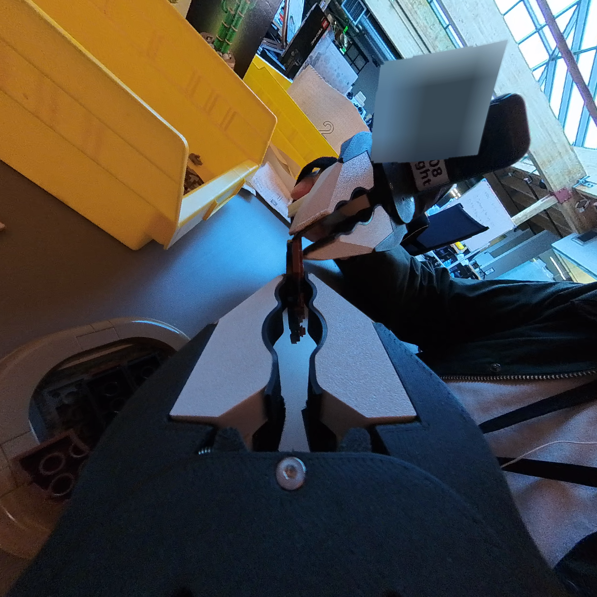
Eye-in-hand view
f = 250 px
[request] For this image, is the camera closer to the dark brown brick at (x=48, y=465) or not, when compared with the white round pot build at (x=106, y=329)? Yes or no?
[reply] yes
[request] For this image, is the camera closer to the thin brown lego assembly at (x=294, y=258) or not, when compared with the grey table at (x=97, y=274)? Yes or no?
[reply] yes
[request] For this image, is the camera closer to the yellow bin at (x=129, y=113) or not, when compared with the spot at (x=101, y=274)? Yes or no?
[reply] yes
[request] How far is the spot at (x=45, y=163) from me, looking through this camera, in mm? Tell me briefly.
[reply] In this image, the depth of the spot at (x=45, y=163) is roughly 151 millimeters.
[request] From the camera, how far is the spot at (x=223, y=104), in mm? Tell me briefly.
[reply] The estimated depth of the spot at (x=223, y=104) from the camera is 283 millimeters.
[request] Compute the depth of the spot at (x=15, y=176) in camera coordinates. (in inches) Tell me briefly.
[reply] The depth of the spot at (x=15, y=176) is 6.3 inches.
